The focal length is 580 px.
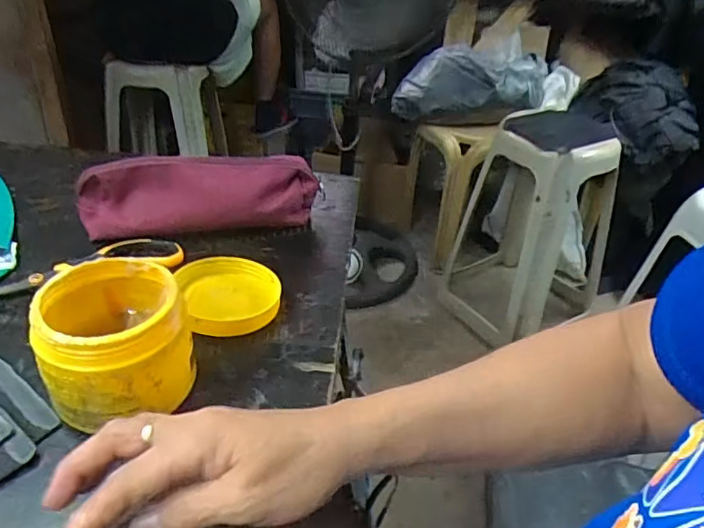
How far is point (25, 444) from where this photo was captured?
1.203 ft

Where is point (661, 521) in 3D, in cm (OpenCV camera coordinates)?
(10.8, 9.0, 20.1)

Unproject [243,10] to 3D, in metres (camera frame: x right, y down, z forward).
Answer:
(-0.363, -0.849, 1.930)

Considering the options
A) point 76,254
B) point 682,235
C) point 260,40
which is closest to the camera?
point 76,254

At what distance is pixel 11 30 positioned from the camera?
126.3cm

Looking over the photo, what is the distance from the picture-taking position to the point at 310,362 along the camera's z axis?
447 millimetres

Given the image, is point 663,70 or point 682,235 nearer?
point 682,235

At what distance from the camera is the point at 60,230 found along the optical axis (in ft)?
1.911

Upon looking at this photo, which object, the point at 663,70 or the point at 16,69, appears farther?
the point at 663,70

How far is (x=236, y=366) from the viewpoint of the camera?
0.442 meters

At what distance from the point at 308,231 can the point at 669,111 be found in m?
1.244

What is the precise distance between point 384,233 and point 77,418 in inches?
60.74

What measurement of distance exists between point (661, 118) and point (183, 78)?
131.6cm

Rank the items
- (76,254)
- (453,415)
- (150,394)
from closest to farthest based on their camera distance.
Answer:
(453,415), (150,394), (76,254)

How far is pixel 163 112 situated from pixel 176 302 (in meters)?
1.606

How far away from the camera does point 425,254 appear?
70.31 inches

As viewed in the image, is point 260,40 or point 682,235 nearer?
point 682,235

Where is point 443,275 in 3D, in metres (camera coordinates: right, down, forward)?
(0.282, 0.037, 1.779)

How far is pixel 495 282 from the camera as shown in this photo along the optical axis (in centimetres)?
178.7

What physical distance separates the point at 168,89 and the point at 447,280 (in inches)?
40.15

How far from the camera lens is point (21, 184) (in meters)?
0.651

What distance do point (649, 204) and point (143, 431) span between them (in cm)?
169.7

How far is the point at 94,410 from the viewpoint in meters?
0.358
